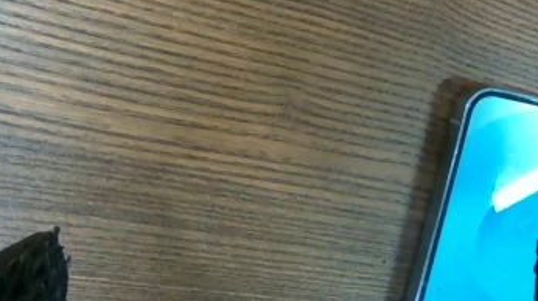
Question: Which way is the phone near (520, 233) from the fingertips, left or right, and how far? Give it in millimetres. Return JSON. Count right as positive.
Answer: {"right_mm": 68}

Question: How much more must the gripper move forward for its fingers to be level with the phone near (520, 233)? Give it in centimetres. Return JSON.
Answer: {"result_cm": 5.3}

